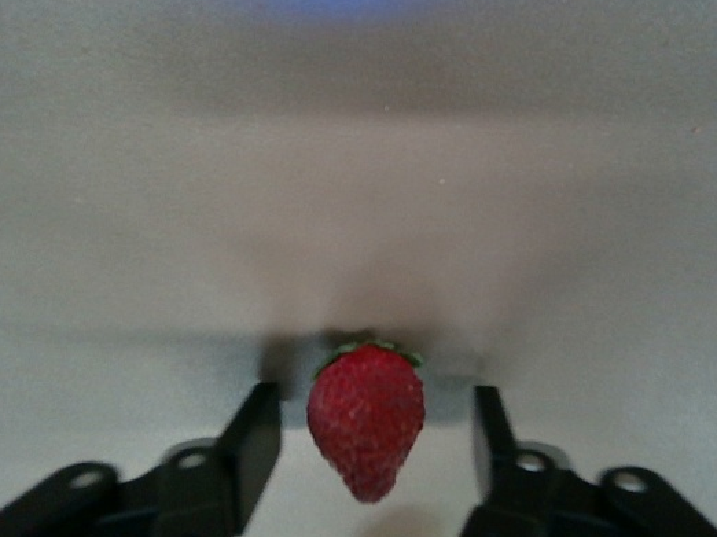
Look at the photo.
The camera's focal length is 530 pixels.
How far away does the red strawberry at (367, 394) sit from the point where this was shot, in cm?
12.7 cm
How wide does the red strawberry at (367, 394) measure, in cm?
2.9 cm
